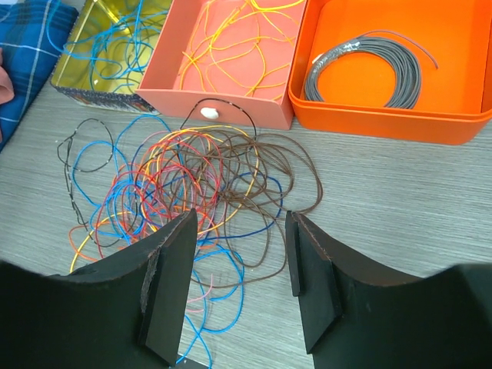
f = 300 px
Query: To tow the orange tray near [457, 98] further from the centre of the photo, which side of it should the rope be tied to, right or left?
Result: Right
Query: Does the orange tray near [457, 98] appear somewhere other than right of the photo's centre?
Result: No
Query: If this photo were mirrored left to right, would the grey coil near [405, 64] end up on the left half?
Result: Yes
